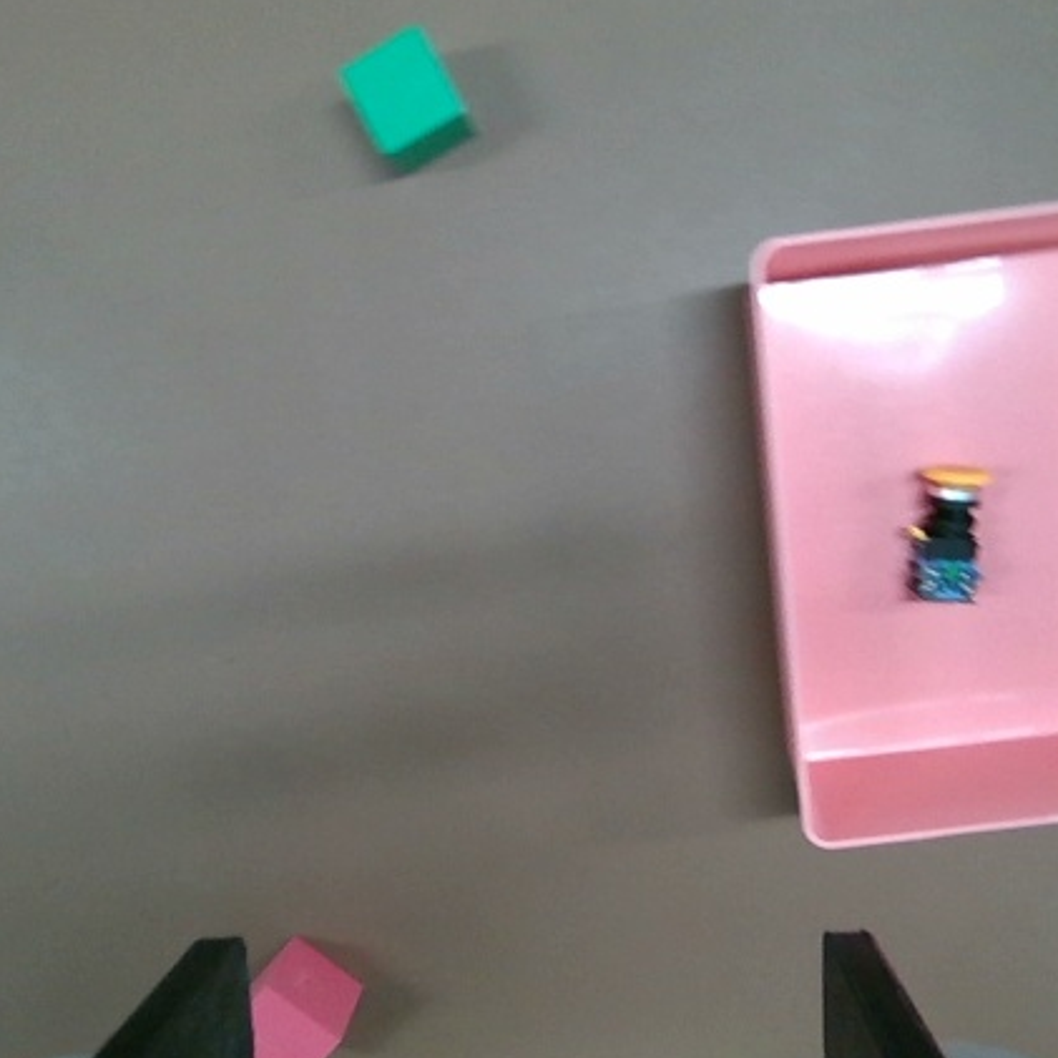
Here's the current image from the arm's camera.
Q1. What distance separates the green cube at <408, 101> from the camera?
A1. 504 millimetres

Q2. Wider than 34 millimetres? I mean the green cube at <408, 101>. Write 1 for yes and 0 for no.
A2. 1

